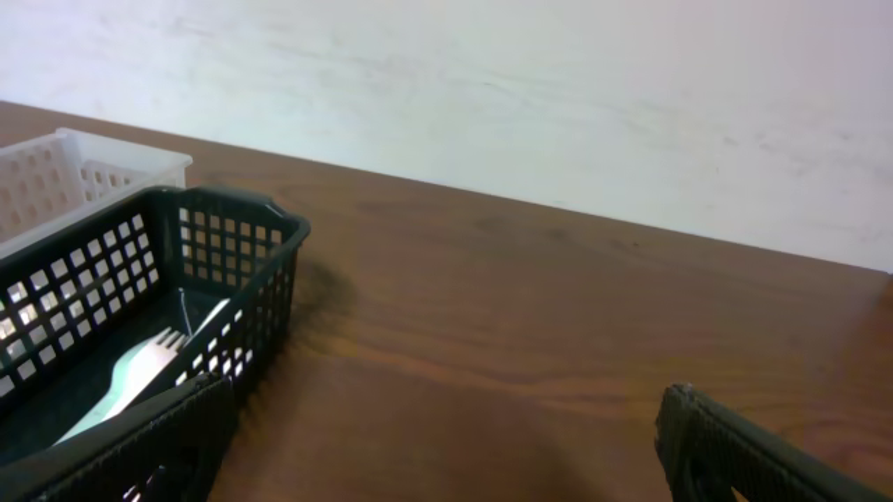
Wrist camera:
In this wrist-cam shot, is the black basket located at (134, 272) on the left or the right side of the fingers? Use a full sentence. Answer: With respect to the fingers, the black basket located at (134, 272) is located on the left.
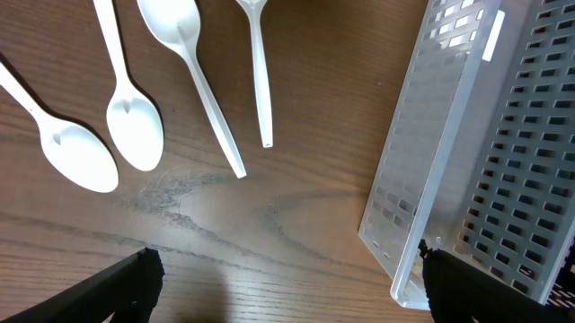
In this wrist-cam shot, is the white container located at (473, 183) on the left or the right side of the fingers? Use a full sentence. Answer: With respect to the fingers, the white container located at (473, 183) is located on the right.
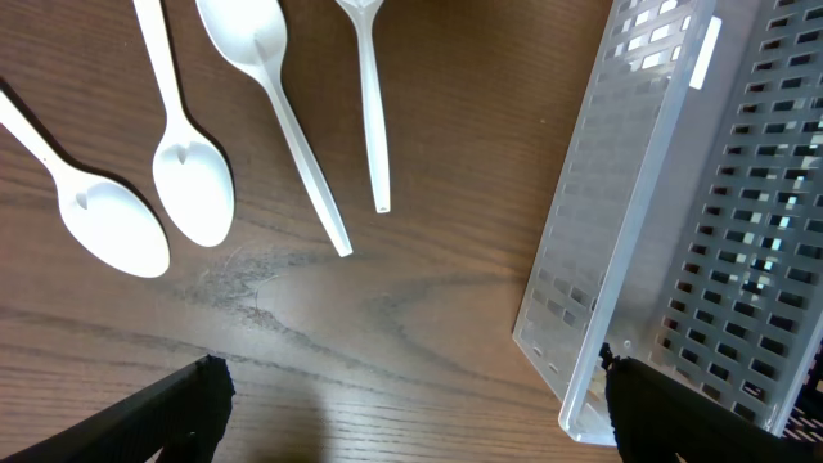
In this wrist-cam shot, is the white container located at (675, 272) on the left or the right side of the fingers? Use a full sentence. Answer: With respect to the fingers, the white container located at (675, 272) is located on the right.
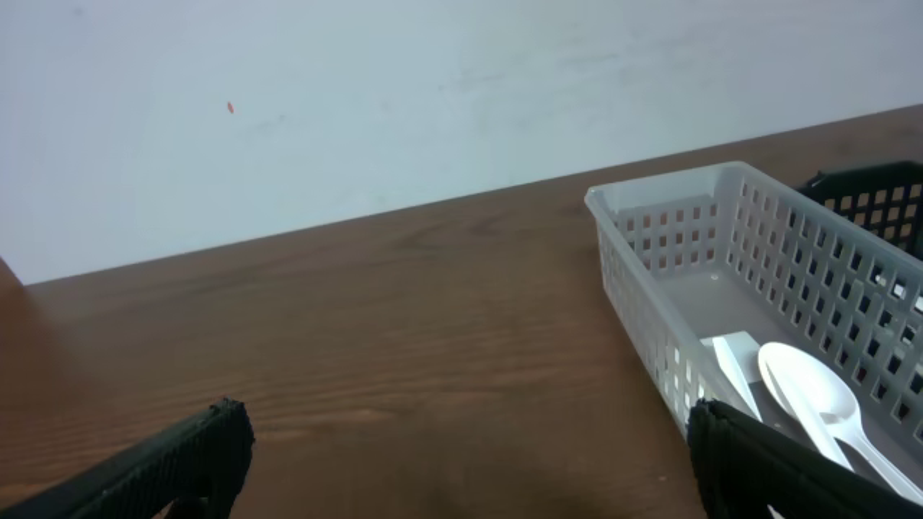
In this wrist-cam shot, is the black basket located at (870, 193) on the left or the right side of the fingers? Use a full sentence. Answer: With respect to the fingers, the black basket located at (870, 193) is located on the right.
